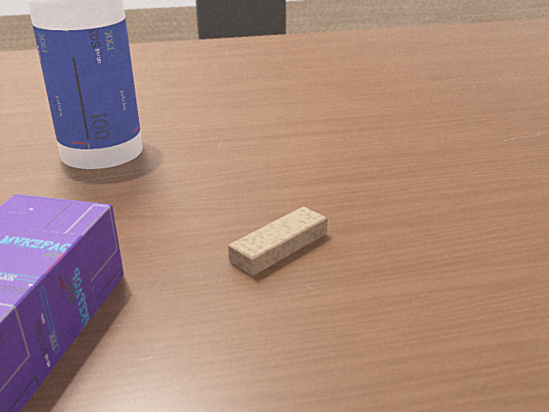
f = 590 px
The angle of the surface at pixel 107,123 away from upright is 0°.
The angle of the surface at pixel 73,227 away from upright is 90°.
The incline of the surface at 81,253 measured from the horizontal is 90°.
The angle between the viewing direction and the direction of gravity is 60°.
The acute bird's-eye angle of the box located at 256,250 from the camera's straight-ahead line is 46°.
